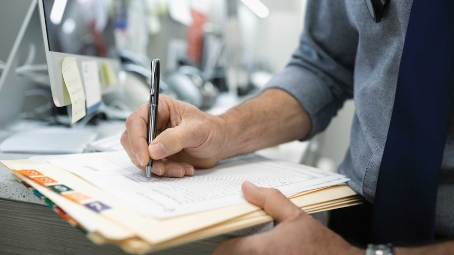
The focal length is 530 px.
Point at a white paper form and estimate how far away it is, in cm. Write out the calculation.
Pixel: (188, 187)
Edge pixels: (30, 159), (346, 180)
Apparent size = √((346 − 30)² + (180 − 159)²) = 317 px
Physical size ≈ 31.8 cm
Distance from the camera = focal length × physical size / apparent size = 530 × 31.8 / 317 = 53.2 cm
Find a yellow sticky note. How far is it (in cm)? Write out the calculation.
Pixel: (74, 88)
Edge pixels: (68, 57), (80, 119)
Apparent size = √((80 − 68)² + (119 − 57)²) = 63 px
Physical size ≈ 7.7 cm
Distance from the camera = focal length × physical size / apparent size = 530 × 7.7 / 63 = 64.8 cm
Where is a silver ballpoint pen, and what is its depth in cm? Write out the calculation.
Pixel: (153, 109)
Edge pixels: (148, 179), (157, 58)
Apparent size = √((157 − 148)² + (179 − 58)²) = 121 px
Physical size ≈ 12.7 cm
Distance from the camera = focal length × physical size / apparent size = 530 × 12.7 / 121 = 55.6 cm
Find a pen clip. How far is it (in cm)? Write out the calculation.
Pixel: (155, 77)
Edge pixels: (154, 95), (156, 58)
Apparent size = √((156 − 154)² + (95 − 58)²) = 37 px
Physical size ≈ 3.9 cm
Distance from the camera = focal length × physical size / apparent size = 530 × 3.9 / 37 = 55.9 cm
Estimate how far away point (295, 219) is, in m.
0.46
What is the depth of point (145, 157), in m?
0.52
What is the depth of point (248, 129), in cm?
65.9
